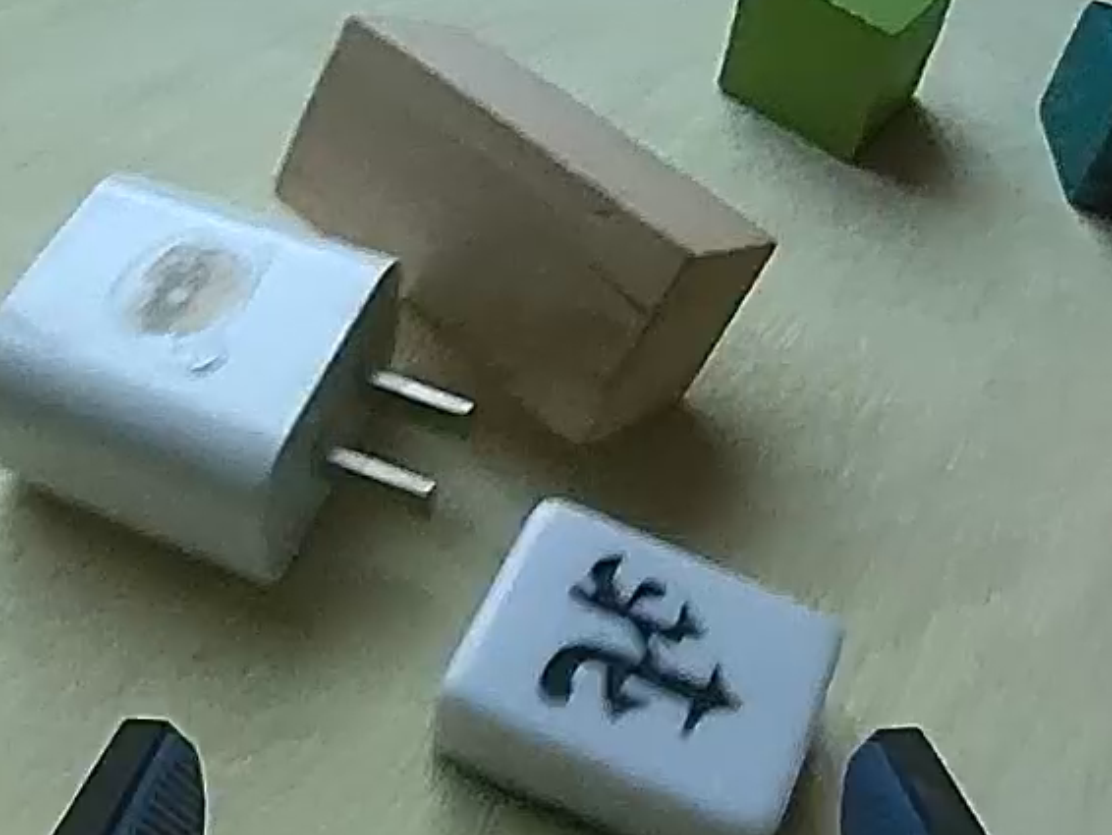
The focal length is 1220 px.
is the wooden block at (553,242) thinner than 5 centimetres across
Answer:
Yes.
the white tile how wide
I need it in centimetres.
Answer:
3.8 centimetres.
Where along the depth axis is the white tile, counting from the camera? I need it in centimetres.
Answer:
12.5 centimetres.
What's the depth of the wooden block at (553,242) in this frame? I need it in centimetres.
Answer:
14.9 centimetres.
How long is the wooden block at (553,242) in reality? I need it in centimetres.
Answer:
6.4 centimetres.
